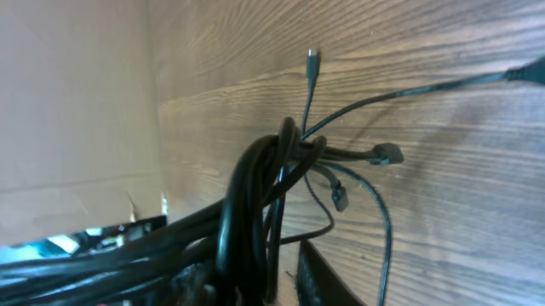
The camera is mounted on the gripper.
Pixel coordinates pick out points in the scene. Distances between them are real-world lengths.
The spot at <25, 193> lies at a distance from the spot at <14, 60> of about 35.0 cm.
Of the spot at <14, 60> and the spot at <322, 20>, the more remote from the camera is the spot at <14, 60>.
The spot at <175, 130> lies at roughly 77.0 cm from the camera.
